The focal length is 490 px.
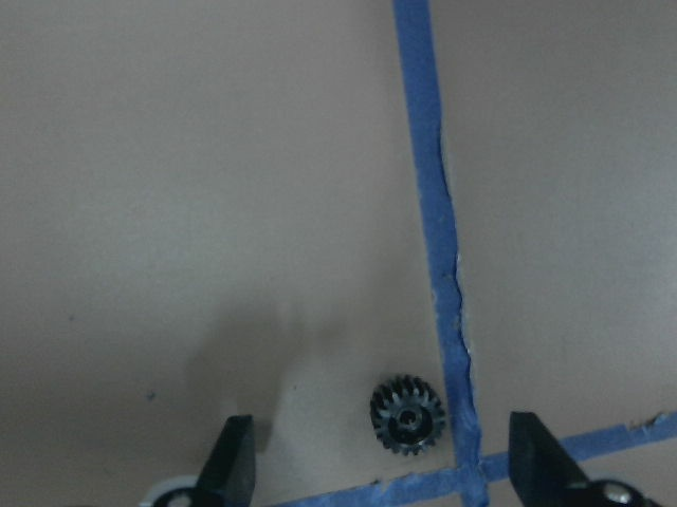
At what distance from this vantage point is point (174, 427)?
0.15 meters

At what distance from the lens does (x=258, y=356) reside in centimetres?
14.9

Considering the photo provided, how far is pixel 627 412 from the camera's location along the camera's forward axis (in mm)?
165

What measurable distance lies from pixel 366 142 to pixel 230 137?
0.126 ft

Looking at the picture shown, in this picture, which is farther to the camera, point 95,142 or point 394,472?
point 394,472

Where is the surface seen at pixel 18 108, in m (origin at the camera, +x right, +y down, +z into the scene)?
(-0.086, -0.039, 0.130)

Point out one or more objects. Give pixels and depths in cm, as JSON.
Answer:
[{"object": "small black bearing gear", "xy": [408, 415], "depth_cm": 15.1}]

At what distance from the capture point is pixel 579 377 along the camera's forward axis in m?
0.16

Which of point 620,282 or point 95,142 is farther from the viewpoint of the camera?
point 620,282

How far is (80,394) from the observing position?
0.14 metres

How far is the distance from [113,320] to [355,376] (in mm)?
74

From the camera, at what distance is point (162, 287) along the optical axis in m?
0.14

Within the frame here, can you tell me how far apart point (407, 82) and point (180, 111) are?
6.4 cm

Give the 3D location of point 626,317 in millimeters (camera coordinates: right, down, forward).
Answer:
(92, 20, 159)

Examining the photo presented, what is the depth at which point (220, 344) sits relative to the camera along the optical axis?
14.7 cm

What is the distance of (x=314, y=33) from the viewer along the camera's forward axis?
0.440 ft

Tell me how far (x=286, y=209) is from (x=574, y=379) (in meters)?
0.11
